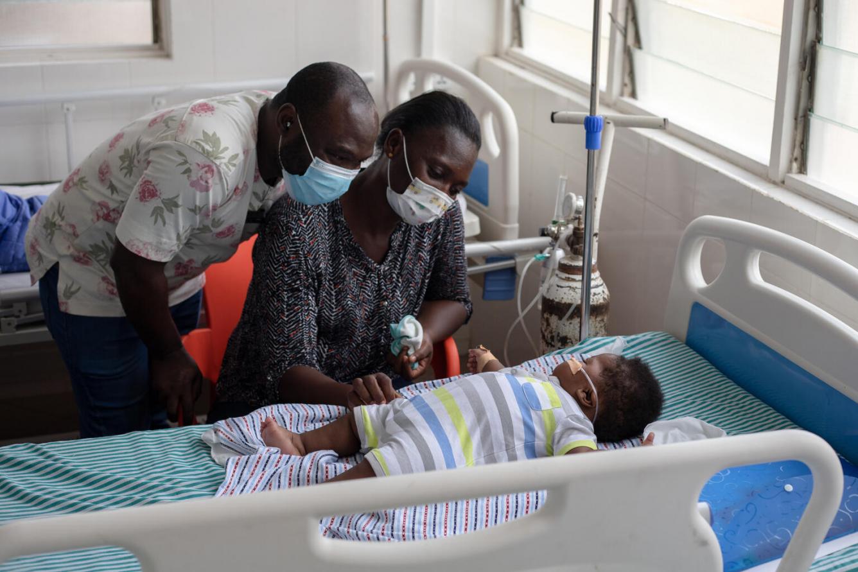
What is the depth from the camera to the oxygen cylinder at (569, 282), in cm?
269.3
